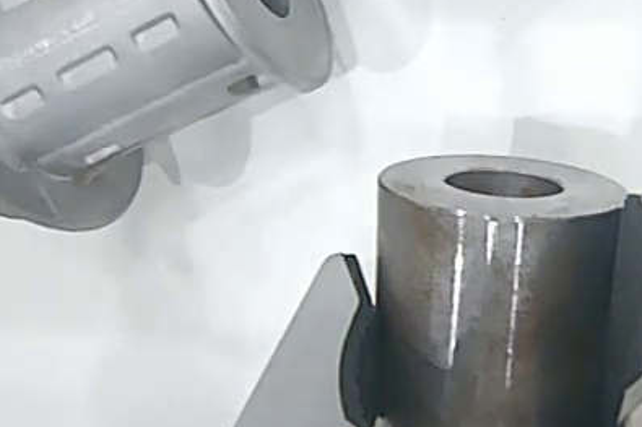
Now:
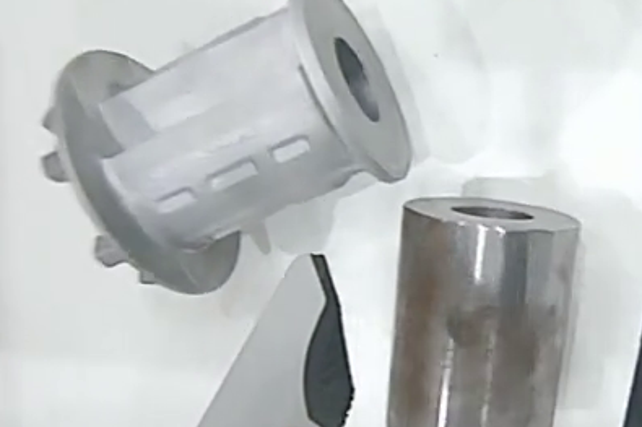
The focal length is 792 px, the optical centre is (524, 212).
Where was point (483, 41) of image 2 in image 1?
out of view
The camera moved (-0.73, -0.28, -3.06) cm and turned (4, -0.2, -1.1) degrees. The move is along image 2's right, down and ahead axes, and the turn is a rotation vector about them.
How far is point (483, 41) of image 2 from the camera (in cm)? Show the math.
Match in image 1: out of view, so can't triangulate
Depth ≈ 18.5 cm
